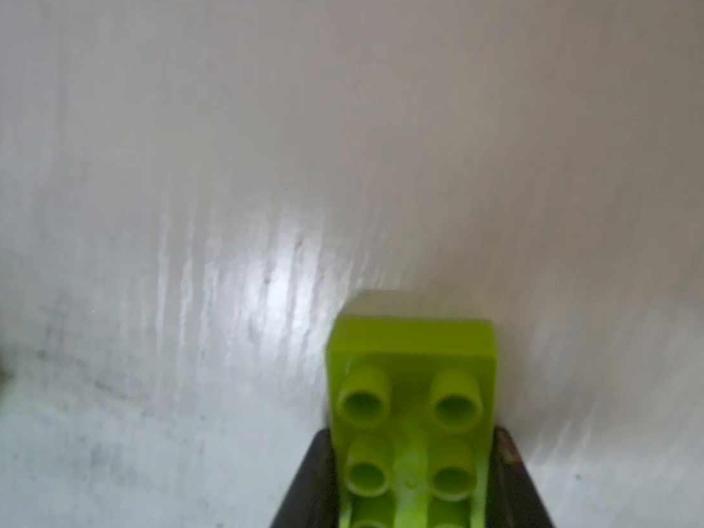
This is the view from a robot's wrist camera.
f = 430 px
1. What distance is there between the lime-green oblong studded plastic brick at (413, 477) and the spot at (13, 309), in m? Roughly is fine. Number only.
0.09
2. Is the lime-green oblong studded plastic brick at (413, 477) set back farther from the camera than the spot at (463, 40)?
yes
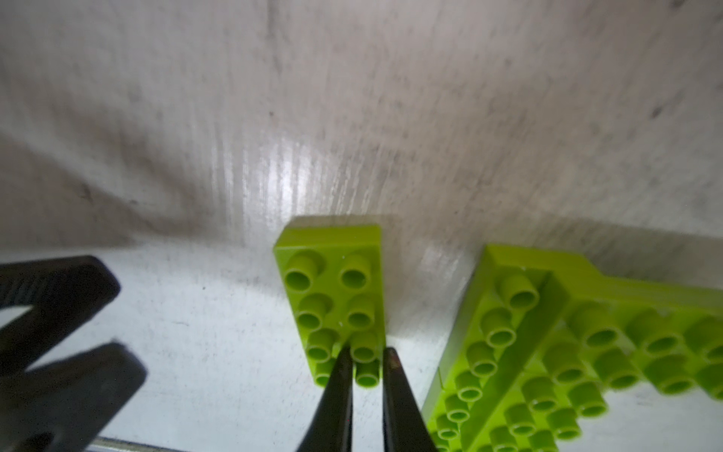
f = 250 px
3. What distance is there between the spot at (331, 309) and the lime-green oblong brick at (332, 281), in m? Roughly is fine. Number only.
0.01
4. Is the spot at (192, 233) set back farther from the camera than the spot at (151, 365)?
no
